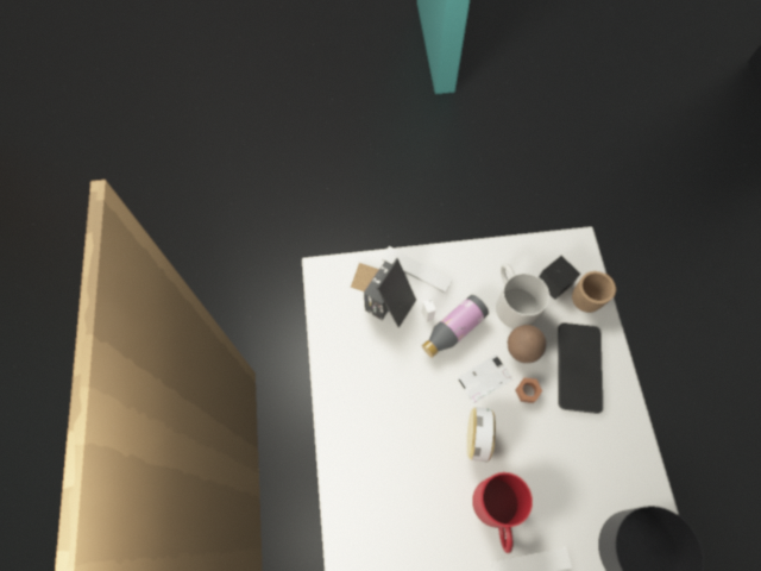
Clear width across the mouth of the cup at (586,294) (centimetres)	5.4
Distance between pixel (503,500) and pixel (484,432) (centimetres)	13.0
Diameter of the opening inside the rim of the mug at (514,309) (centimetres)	7.7
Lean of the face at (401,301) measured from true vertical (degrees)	19
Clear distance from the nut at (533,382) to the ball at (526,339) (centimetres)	2.5
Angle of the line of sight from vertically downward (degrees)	23
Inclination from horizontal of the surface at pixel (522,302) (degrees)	0
